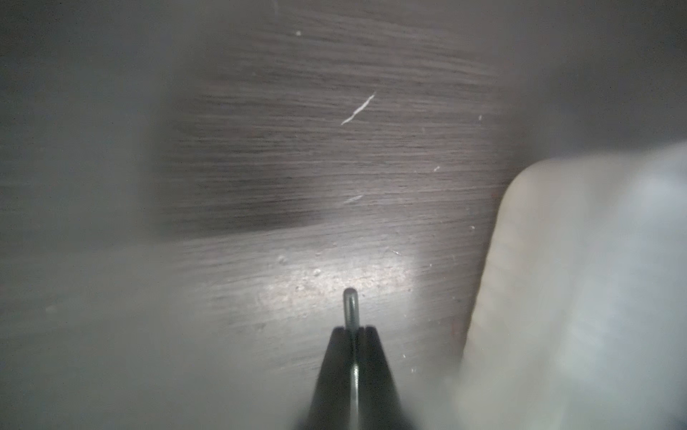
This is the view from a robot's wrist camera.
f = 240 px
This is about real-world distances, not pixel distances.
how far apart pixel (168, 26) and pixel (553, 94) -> ~22.3cm.
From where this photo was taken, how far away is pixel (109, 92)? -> ~9.7cm.
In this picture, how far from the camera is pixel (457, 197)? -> ~15.8cm.
